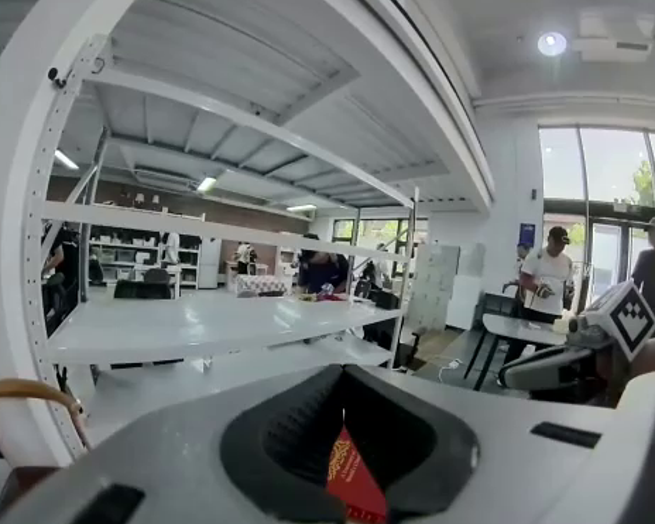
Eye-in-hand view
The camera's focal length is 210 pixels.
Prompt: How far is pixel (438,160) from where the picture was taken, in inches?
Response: 105.1

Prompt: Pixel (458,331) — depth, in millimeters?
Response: 3479

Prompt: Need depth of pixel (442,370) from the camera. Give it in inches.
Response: 77.3

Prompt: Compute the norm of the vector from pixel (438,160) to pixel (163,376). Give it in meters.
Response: 3.718

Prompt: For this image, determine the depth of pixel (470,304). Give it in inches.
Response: 136.0

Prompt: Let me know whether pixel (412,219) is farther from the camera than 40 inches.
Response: yes

